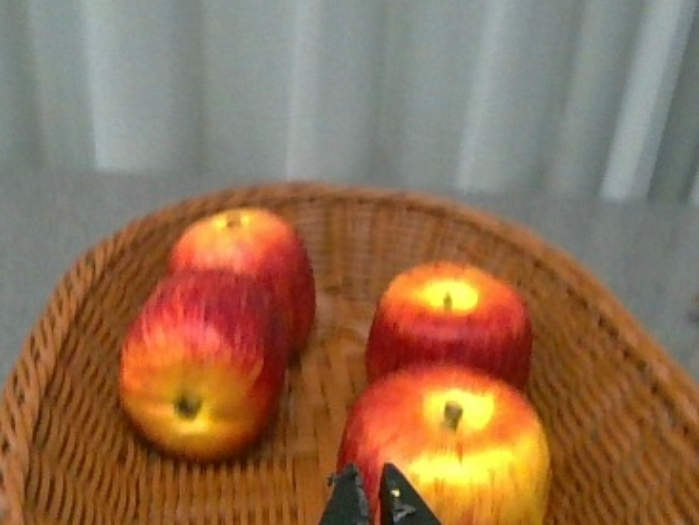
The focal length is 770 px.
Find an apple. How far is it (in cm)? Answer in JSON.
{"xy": [459, 430], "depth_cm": 23.1}
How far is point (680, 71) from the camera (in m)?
0.594
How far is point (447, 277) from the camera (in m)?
0.315
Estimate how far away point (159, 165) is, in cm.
64.1
